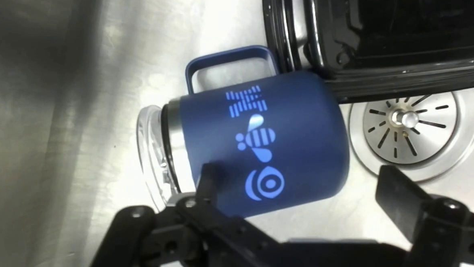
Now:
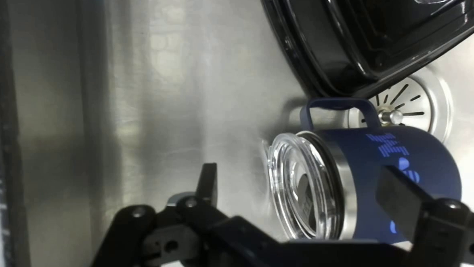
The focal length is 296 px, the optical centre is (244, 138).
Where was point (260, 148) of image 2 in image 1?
hidden
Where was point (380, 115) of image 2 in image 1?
[394, 113]
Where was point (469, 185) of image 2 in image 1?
hidden
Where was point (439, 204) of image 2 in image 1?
on the gripper
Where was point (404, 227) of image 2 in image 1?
on the gripper
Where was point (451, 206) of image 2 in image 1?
on the gripper
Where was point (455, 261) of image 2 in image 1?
on the gripper
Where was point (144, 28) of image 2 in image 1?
out of view
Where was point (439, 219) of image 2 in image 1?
on the gripper
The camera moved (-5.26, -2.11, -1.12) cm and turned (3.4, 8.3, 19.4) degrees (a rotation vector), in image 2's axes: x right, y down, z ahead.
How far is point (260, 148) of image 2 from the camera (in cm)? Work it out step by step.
Same point in image 1: hidden, so can't triangulate
Depth: about 25.0 cm
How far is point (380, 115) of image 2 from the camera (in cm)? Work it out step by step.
Same point in image 1: (394, 113)
Lens distortion: small
With the camera's turn undone = (394, 113) rotated by (-3.4, -8.3, -19.4) degrees = (331, 93)
Disparity in x = 331 - 380 = -49 px
Pixels from centre = 331 - 244 = 87 px
Depth = (focal length * move right - pixels from centre * move ahead) / disparity = (296 * (-5.26) - 87 * (-1.12)) / (-49) = (-1556.96 - (-97.44)) / (-49) = -1459.52 / (-49) = 29.8 cm
